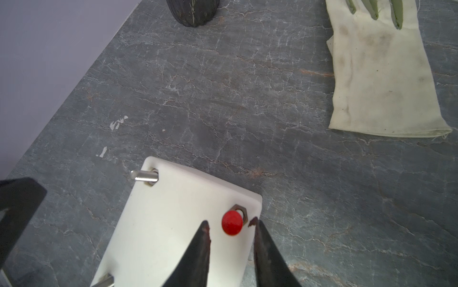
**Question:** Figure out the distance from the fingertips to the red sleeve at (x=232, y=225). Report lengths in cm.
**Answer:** 0.3

